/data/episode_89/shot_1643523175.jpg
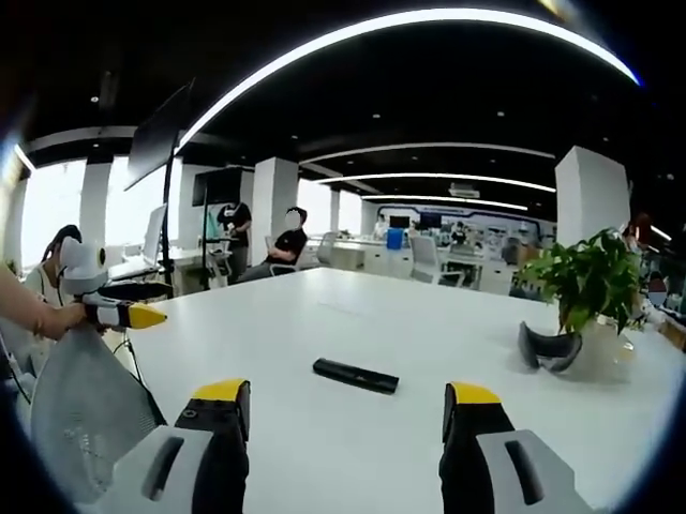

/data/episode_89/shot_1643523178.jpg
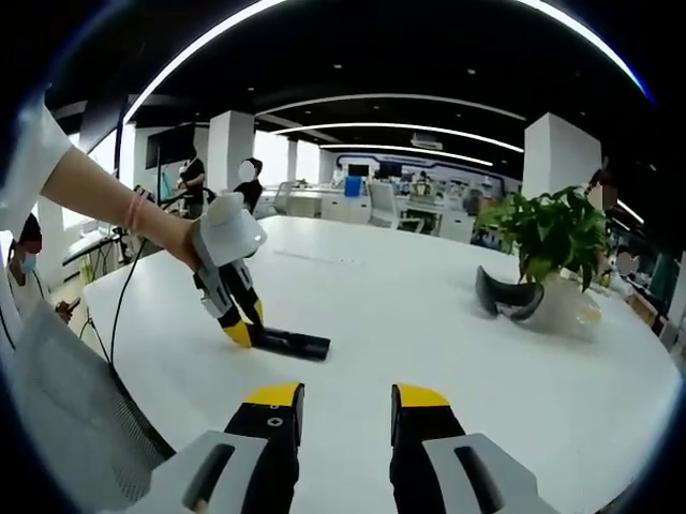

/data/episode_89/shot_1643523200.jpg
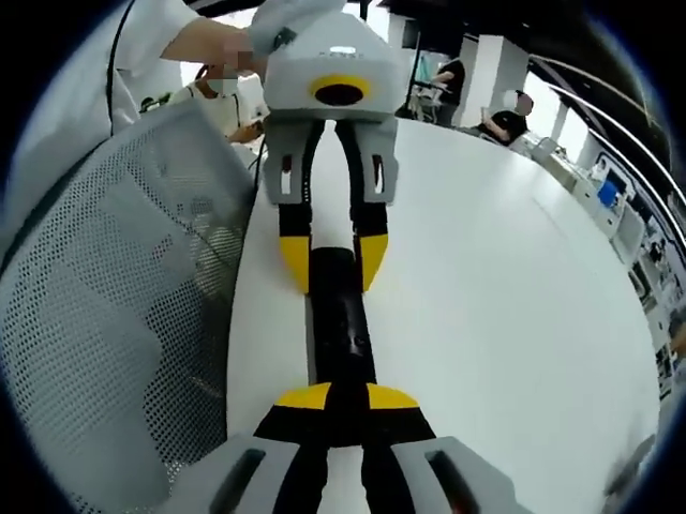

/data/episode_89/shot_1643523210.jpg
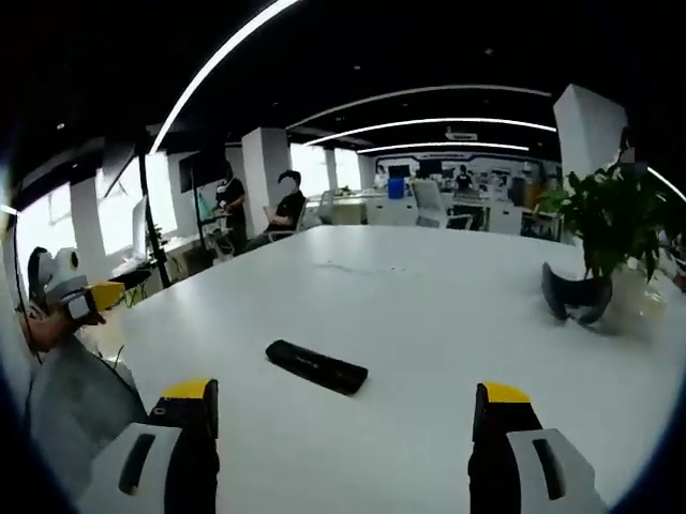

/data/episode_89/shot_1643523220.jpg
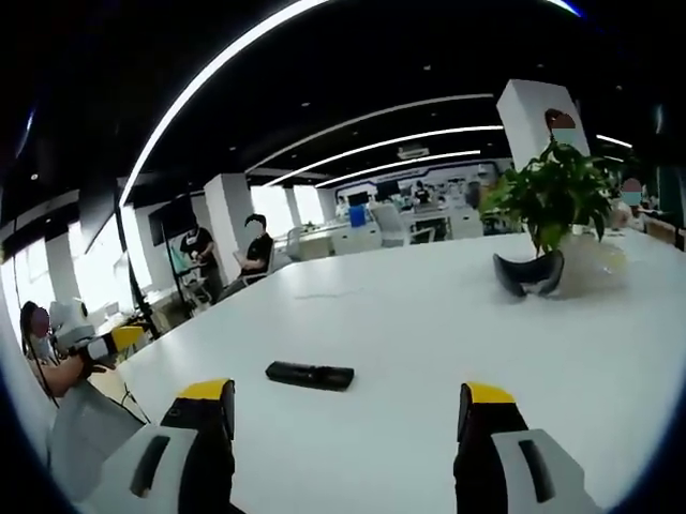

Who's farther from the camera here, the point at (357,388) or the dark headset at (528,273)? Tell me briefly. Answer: The dark headset at (528,273), by depth.
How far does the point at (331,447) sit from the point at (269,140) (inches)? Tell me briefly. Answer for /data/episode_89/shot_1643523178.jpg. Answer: Somewhere around 217.0 inches.
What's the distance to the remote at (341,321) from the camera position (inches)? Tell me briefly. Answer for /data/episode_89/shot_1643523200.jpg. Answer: Looks like 5.7 inches.
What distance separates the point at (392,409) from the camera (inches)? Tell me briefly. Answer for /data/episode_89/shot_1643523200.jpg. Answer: Maybe 3.0 inches.
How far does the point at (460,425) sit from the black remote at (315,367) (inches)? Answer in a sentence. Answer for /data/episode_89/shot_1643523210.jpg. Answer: The distance is about 7.2 inches.
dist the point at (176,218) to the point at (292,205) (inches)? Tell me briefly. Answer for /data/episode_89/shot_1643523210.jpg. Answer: Estimated: 107.7 inches.
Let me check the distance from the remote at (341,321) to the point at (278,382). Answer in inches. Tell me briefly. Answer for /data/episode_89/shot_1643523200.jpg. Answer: Estimated: 2.3 inches.
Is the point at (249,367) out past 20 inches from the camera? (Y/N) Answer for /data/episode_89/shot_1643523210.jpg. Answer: N.
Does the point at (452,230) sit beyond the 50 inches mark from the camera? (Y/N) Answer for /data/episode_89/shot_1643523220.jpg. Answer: Y.
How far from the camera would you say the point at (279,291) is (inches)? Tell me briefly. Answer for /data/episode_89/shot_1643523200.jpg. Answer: Estimated at 6.9 inches.
